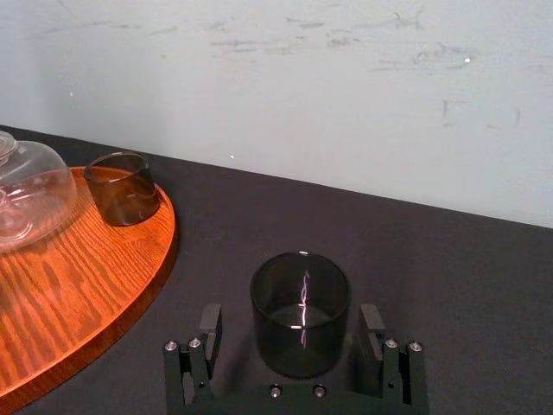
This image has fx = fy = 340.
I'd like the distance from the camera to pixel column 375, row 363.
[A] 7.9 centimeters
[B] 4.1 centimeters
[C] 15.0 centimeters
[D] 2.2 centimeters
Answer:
[C] 15.0 centimeters
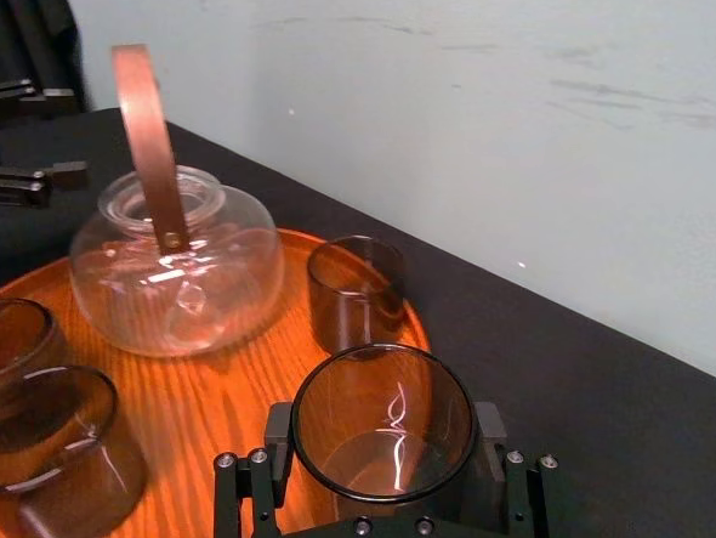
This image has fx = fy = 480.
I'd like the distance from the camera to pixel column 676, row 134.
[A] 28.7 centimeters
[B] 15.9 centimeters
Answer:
[A] 28.7 centimeters
